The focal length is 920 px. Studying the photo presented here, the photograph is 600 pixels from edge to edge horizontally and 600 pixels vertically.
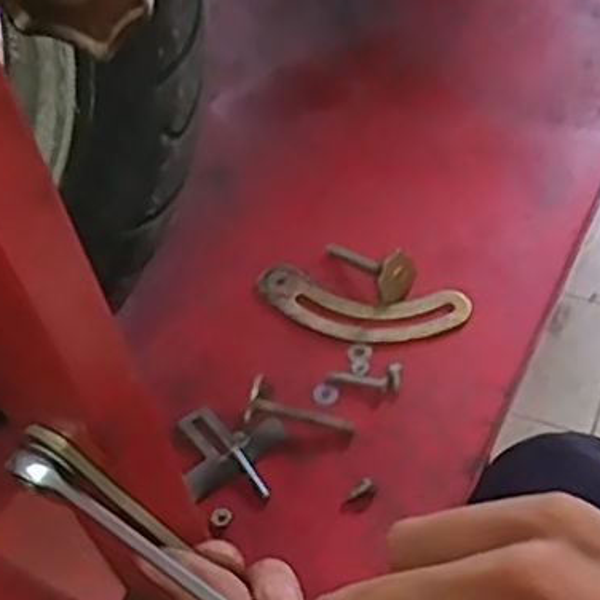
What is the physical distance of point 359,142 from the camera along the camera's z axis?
0.690m

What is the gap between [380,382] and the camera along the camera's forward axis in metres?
0.542

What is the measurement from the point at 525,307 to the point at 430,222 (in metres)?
0.102

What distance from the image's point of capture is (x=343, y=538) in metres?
0.470

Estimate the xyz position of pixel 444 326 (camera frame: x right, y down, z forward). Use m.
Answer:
(0.088, 0.016, 0.560)

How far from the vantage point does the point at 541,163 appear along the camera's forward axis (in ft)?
2.176

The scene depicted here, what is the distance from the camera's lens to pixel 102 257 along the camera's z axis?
47.9cm

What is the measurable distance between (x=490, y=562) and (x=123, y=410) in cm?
10.3

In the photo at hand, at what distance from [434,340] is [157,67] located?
0.220 m

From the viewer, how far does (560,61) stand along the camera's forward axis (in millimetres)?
734

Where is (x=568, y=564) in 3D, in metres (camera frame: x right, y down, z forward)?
(0.055, 0.054, 0.181)

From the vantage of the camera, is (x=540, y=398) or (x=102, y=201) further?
(x=540, y=398)

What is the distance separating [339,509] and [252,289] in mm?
174

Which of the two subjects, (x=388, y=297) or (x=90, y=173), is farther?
(x=388, y=297)

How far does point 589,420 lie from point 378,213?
0.531 metres

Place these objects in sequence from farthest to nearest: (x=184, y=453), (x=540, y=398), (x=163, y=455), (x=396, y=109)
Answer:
(x=540, y=398)
(x=396, y=109)
(x=184, y=453)
(x=163, y=455)

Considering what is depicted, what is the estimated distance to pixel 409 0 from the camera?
79.0cm

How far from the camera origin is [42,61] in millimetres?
456

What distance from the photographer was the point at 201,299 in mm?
606

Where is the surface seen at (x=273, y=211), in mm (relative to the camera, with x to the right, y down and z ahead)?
(-17, -59, 652)

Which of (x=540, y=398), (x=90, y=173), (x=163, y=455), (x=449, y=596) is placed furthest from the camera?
(x=540, y=398)

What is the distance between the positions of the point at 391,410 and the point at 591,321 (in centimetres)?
72.1

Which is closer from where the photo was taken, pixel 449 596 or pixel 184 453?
pixel 449 596
